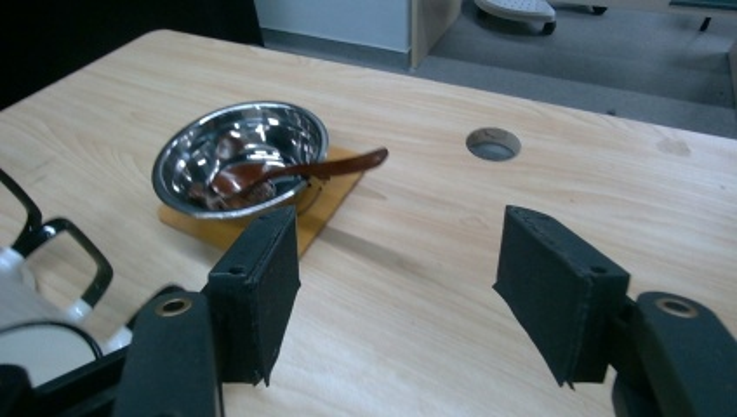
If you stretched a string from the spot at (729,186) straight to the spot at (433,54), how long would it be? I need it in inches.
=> 59.2
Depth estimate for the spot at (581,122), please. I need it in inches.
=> 14.3
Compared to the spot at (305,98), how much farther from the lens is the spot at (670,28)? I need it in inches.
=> 48.3
